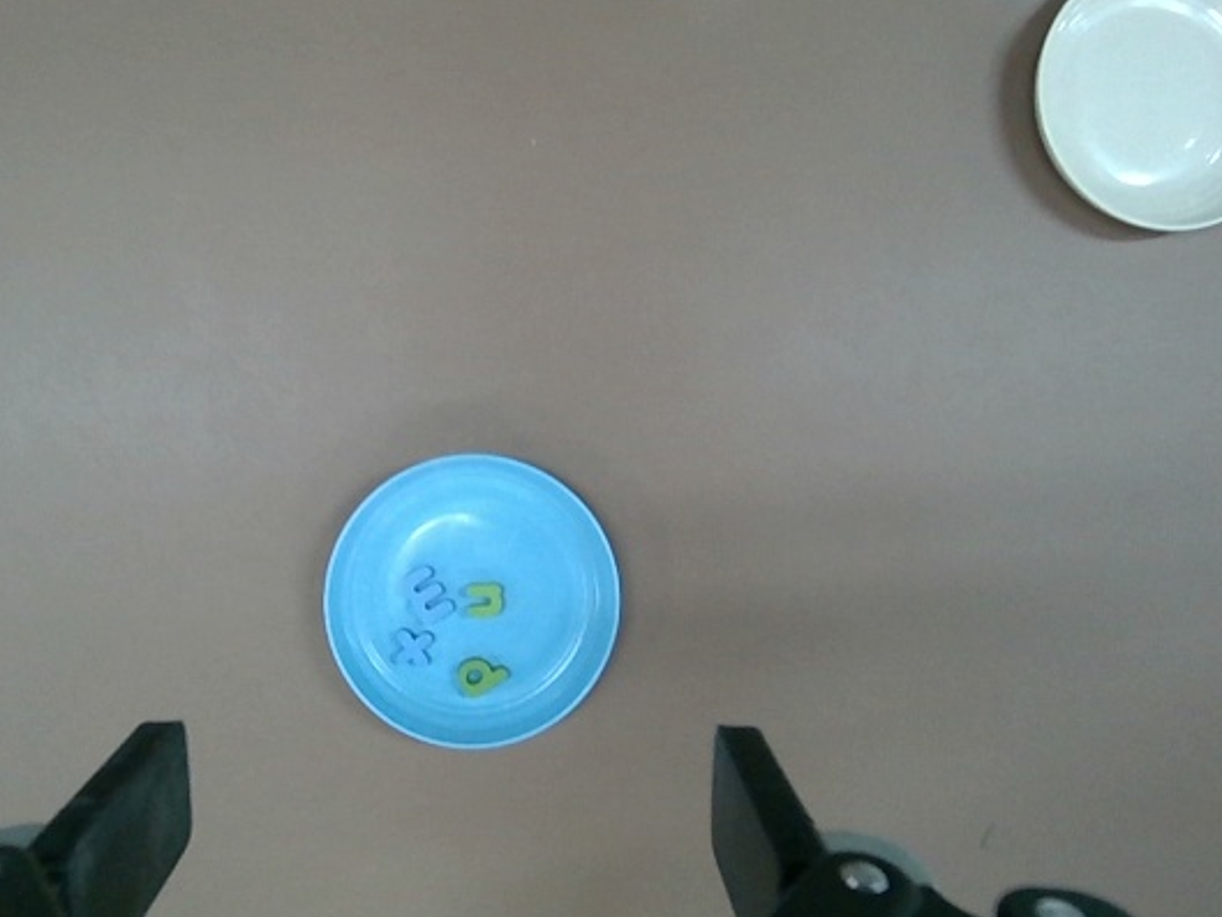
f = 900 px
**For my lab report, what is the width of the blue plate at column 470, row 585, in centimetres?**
19.7 centimetres

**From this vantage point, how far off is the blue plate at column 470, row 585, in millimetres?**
624 millimetres

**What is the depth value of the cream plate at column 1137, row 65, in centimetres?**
65.3 centimetres

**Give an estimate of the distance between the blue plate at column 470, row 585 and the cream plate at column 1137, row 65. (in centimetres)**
61.9 centimetres

